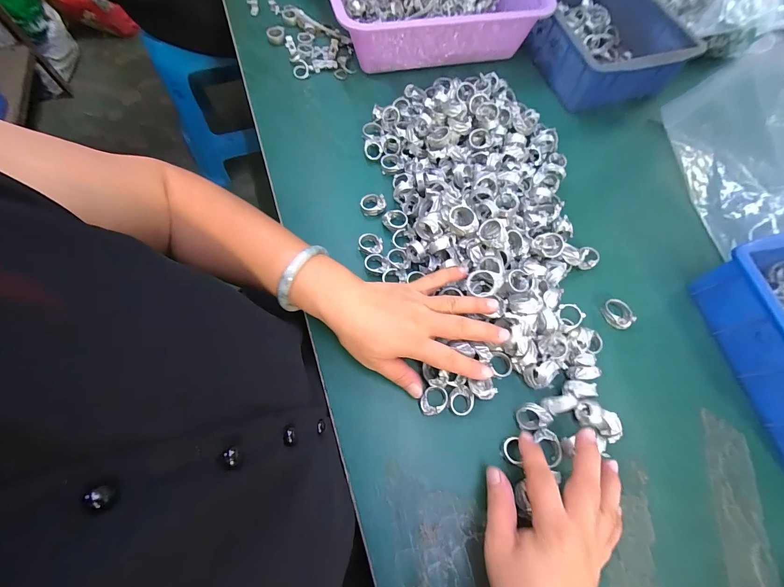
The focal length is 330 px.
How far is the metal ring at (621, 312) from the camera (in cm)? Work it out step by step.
Edge pixels: (605, 301), (630, 327)
Actual size: about 3.9 cm
Size in the image = sqrt((630 - 605)^2 + (327 - 301)^2) = 36 px
Depth = focal length * actual size / size in the image = 330 * 3.9 / 36 = 35.8 cm
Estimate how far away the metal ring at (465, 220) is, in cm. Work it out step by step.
Edge pixels: (463, 205), (463, 236)
Actual size: about 3.1 cm
Size in the image = 236 - 205 = 31 px
Depth = focal length * actual size / size in the image = 330 * 3.1 / 31 = 33.0 cm
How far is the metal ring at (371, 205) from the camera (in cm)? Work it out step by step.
Edge pixels: (359, 205), (386, 205)
Actual size: about 3.3 cm
Size in the image = 386 - 359 = 27 px
Depth = focal length * actual size / size in the image = 330 * 3.3 / 27 = 40.3 cm
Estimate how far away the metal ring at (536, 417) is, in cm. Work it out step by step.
Edge pixels: (515, 417), (553, 417)
Actual size: about 3.6 cm
Size in the image = 553 - 515 = 38 px
Depth = focal length * actual size / size in the image = 330 * 3.6 / 38 = 31.3 cm
